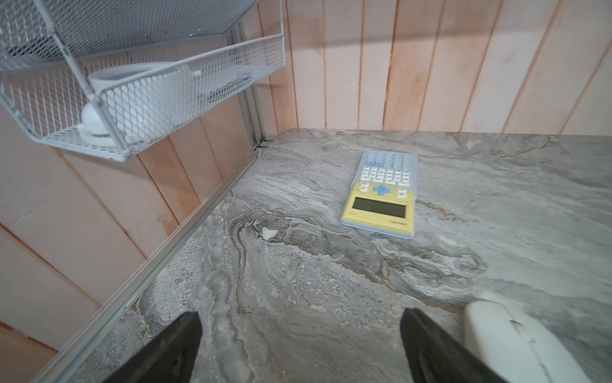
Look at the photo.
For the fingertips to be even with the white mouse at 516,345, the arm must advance 19 mm.
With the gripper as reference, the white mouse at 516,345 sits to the right.
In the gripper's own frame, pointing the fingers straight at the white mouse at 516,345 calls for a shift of 138 mm right and 53 mm down.
